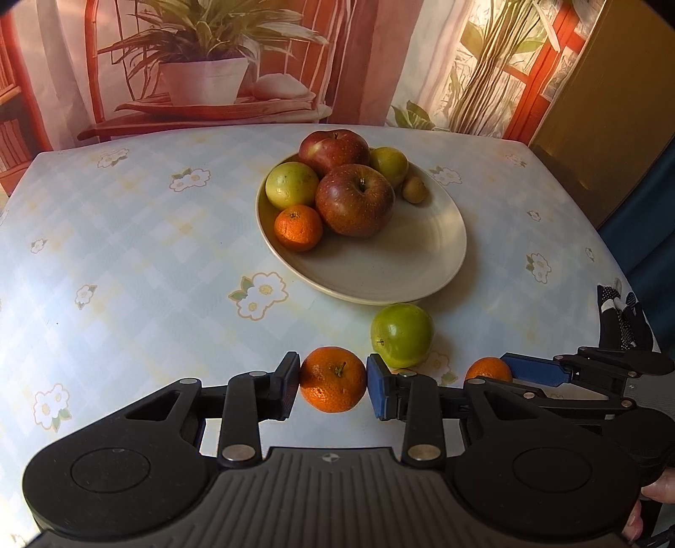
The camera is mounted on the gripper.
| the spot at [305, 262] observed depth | 26.2 cm. |
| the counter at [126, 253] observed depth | 24.6 cm. |
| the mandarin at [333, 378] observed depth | 14.6 cm. |
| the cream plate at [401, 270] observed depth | 27.5 cm. |
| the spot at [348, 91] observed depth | 47.3 cm. |
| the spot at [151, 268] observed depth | 24.3 cm. |
